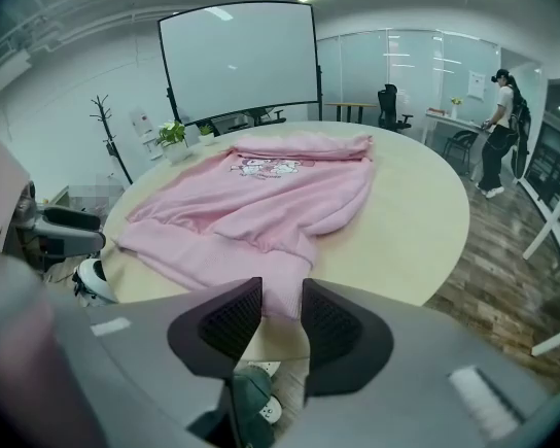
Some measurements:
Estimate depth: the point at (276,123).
269.6cm.
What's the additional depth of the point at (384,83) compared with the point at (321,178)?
173.1cm.
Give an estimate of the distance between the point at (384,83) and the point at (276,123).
240.7cm.
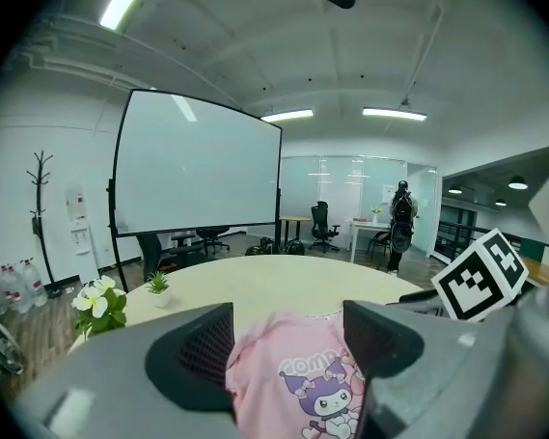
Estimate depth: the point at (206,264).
57.9cm.
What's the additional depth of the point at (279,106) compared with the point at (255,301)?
286.3cm.
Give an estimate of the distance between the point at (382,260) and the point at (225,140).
329.3cm.
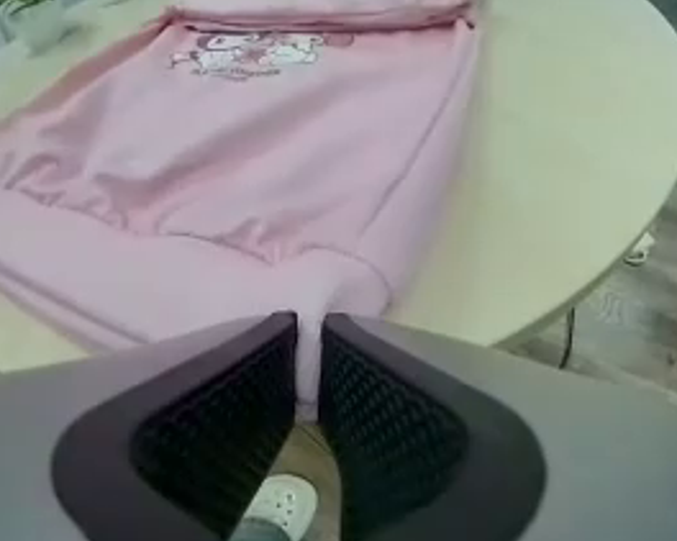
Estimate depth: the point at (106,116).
24.3cm.
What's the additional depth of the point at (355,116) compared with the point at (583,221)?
4.2cm.
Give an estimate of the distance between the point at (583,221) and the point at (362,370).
14.6cm.
